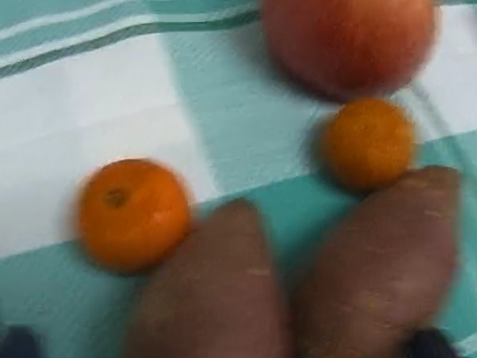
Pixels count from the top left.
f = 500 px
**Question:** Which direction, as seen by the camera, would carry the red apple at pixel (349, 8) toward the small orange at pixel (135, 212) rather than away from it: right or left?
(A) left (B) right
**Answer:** (A)

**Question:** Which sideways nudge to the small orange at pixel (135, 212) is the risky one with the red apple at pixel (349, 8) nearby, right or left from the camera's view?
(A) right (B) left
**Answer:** (A)

